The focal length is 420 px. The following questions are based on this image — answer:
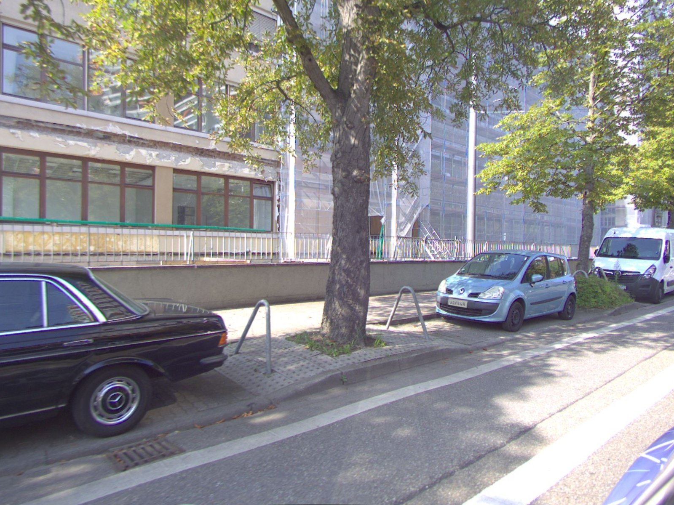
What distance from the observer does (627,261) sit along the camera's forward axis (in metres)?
14.1

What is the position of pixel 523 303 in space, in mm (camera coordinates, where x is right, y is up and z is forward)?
(3672, -975, 8458)

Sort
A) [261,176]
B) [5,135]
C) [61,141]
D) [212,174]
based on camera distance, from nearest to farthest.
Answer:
[5,135]
[61,141]
[212,174]
[261,176]

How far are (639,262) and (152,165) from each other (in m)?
18.0

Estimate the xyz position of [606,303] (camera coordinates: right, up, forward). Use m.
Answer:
(7.29, -1.32, 11.70)

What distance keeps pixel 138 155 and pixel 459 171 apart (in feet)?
65.7

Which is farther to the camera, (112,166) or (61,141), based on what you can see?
(112,166)

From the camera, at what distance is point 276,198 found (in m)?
20.8

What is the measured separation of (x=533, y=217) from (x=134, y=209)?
99.2 feet

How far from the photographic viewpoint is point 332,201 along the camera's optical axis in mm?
23399

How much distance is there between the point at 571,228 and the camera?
39.8 meters

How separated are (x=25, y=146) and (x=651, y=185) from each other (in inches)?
1051

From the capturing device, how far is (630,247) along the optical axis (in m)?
15.7

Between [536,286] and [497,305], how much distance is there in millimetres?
1262

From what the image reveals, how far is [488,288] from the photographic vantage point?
8325mm

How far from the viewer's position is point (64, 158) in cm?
1497

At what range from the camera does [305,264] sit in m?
10.7

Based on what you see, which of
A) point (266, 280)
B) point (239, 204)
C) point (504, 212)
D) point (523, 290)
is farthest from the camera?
point (504, 212)

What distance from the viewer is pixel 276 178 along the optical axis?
2076cm

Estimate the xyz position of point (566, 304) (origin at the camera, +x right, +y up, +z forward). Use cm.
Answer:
(524, -114, 982)

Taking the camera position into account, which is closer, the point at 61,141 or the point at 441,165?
the point at 61,141

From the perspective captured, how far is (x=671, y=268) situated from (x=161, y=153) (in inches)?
747

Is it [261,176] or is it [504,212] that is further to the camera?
[504,212]
